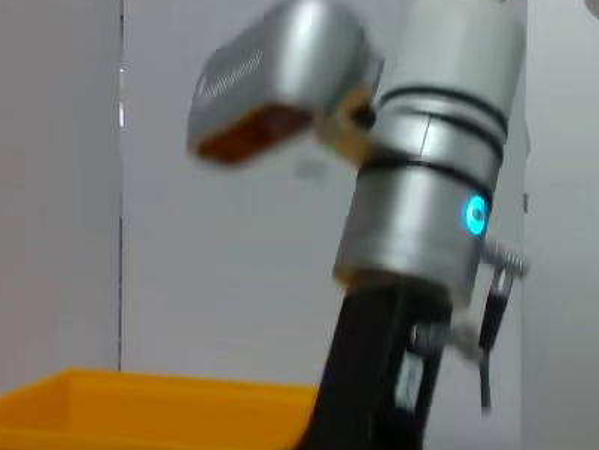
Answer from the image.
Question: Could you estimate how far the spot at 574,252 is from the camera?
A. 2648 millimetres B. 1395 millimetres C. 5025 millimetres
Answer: A

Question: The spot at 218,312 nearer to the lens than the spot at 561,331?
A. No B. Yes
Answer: B

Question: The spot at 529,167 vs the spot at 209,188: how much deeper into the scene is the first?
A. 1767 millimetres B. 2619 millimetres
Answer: A

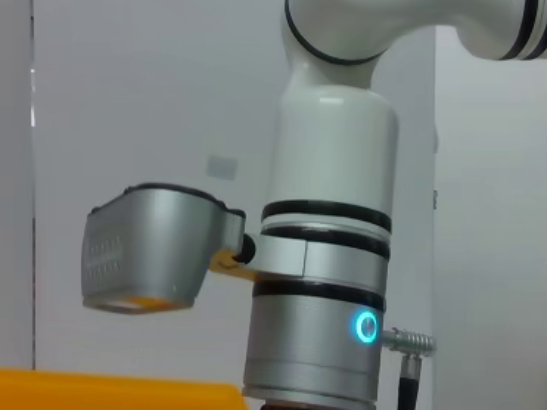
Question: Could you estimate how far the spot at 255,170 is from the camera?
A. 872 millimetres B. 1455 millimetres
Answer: A

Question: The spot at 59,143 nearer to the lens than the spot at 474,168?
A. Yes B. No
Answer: A

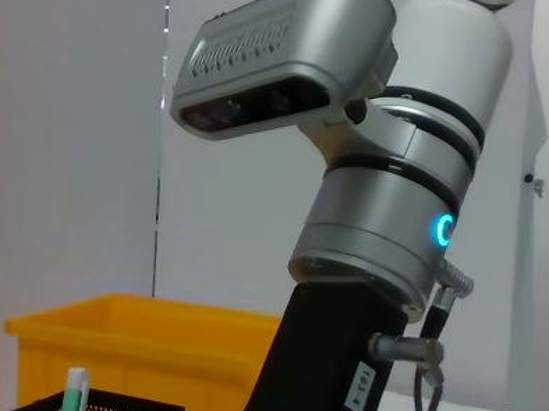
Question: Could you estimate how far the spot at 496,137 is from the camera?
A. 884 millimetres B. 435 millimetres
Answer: A

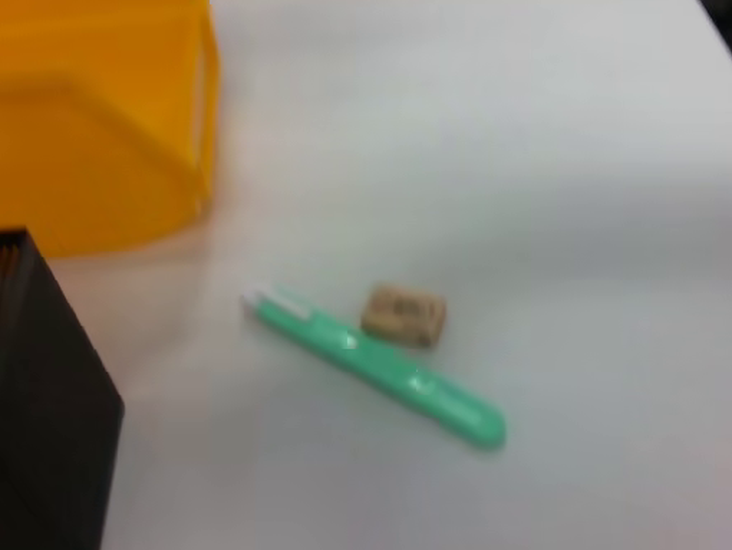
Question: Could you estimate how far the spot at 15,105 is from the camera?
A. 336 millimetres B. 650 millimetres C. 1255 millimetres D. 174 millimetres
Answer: A

